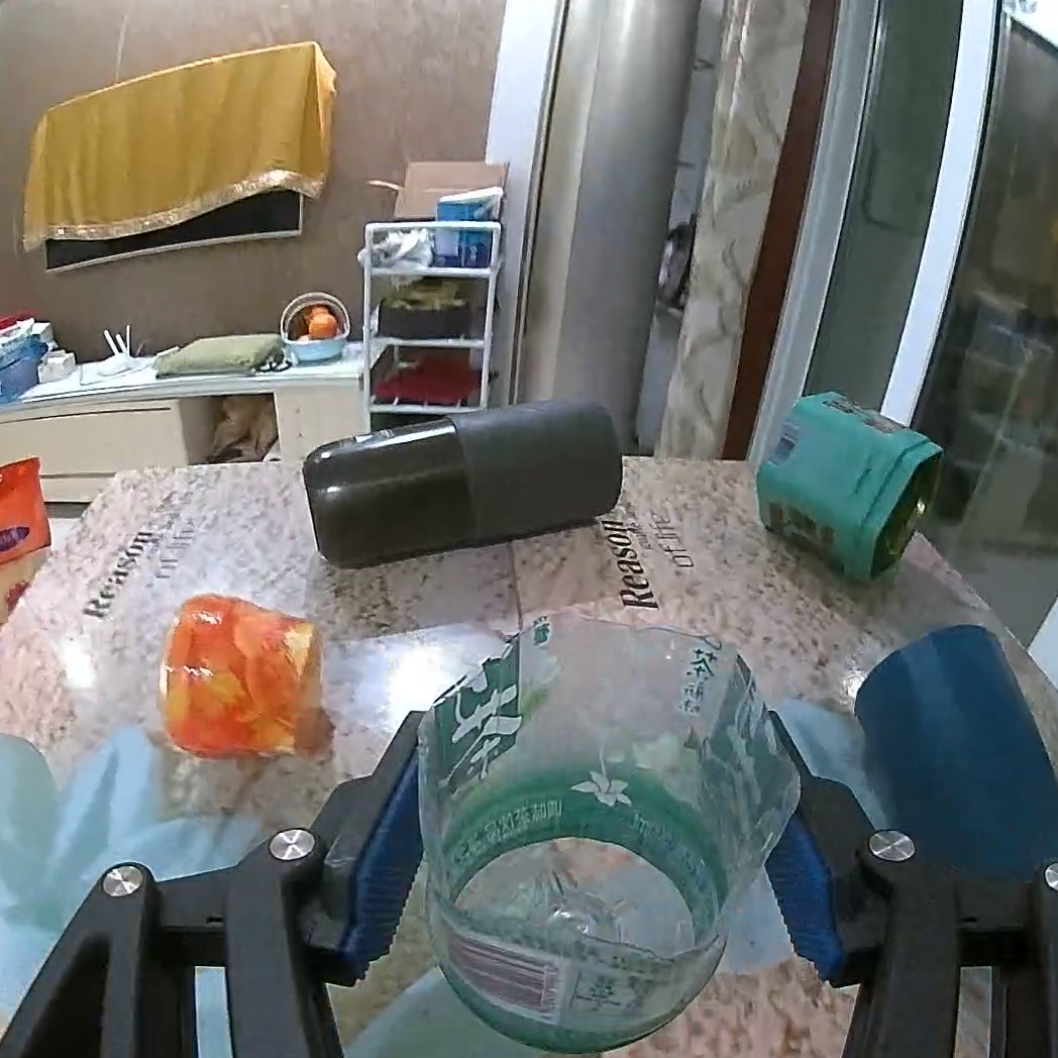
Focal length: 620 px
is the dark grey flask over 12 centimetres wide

no

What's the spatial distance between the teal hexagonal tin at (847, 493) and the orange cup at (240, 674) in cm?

32.6

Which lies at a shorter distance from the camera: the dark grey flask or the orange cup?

orange cup

